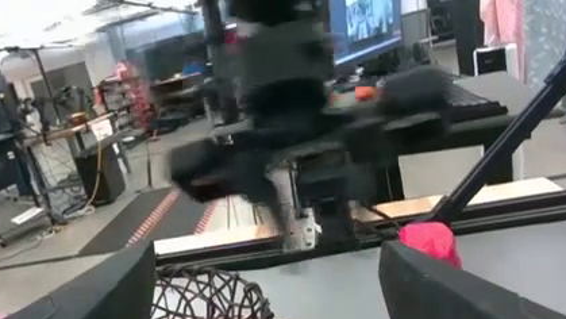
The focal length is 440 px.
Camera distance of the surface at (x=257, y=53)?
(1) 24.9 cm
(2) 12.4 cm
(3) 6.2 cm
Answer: 1
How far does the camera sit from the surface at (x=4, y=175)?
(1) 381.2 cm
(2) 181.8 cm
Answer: 1
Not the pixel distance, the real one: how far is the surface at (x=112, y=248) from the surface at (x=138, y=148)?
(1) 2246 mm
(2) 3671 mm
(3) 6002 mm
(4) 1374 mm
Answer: 1
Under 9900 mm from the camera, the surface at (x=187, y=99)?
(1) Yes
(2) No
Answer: 1
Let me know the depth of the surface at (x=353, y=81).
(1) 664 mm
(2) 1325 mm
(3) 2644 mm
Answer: 2
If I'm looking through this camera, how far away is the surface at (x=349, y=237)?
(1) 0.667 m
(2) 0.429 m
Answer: 1
